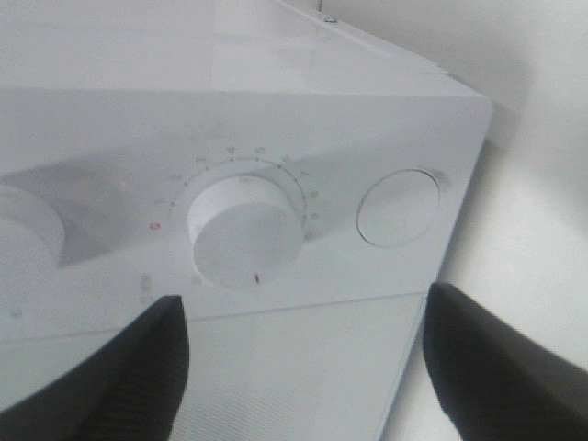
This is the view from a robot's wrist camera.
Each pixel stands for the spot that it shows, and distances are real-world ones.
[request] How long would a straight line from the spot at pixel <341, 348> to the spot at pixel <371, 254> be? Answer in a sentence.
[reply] The 3D distance between the spot at pixel <341, 348> and the spot at pixel <371, 254> comes to 5.4 cm.
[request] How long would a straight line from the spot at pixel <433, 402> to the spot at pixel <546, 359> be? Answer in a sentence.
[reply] The 3D distance between the spot at pixel <433, 402> and the spot at pixel <546, 359> comes to 16.7 cm.
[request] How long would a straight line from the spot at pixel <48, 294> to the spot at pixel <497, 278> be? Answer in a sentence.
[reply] The 3D distance between the spot at pixel <48, 294> and the spot at pixel <497, 278> comes to 17.0 cm.
